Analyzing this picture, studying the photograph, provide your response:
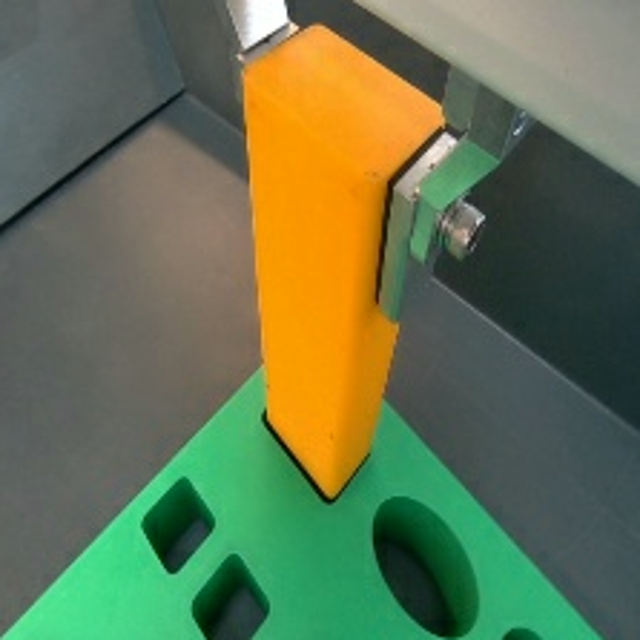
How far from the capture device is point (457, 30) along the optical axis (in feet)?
0.25

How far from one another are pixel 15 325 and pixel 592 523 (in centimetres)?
39.3

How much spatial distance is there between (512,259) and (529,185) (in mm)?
41

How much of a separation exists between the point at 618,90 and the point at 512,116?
0.03 metres

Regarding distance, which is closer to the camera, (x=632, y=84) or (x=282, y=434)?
(x=632, y=84)

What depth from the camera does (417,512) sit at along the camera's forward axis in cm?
22.8

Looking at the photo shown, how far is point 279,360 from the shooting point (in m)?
0.18

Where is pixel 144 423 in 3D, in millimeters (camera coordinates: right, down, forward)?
(-112, 50, 283)

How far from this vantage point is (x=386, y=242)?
4.58 inches

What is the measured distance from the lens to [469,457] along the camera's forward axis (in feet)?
0.94

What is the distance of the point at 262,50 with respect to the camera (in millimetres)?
123

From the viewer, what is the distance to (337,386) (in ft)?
0.51

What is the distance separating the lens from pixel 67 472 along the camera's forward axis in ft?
0.87

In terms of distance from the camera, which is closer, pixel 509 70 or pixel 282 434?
pixel 509 70

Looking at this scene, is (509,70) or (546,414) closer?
(509,70)

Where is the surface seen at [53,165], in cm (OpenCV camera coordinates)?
(-22.3, -9.7, 36.7)

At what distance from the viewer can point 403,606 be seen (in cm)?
24.2

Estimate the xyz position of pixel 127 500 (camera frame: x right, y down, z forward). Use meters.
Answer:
(-0.113, 0.080, 0.259)

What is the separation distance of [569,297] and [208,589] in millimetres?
260

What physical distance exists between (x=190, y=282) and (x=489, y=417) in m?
0.23

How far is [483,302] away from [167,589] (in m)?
0.26

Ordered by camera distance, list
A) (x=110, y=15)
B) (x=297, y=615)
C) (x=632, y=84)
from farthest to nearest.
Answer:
1. (x=110, y=15)
2. (x=297, y=615)
3. (x=632, y=84)

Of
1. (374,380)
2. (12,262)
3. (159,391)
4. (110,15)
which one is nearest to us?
(374,380)
